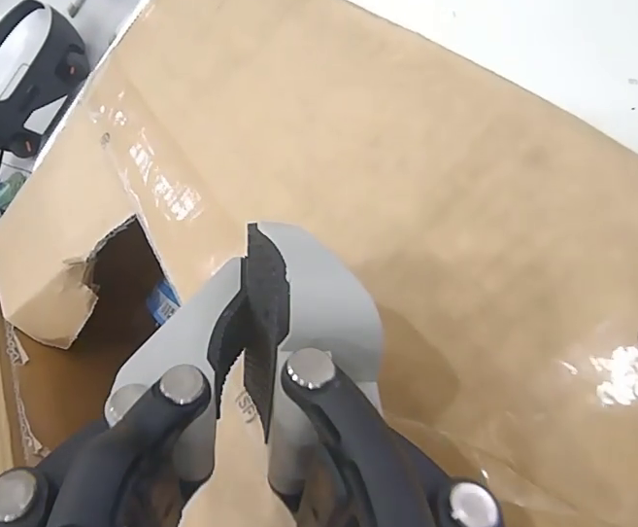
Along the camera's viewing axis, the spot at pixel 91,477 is 6.4 cm out.
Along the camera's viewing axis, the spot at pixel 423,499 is 7.0 cm out.
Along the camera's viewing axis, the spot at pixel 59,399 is 23.5 cm out.
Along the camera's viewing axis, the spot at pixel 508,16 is 31.4 cm out.
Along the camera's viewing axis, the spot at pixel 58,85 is 185.7 cm out.
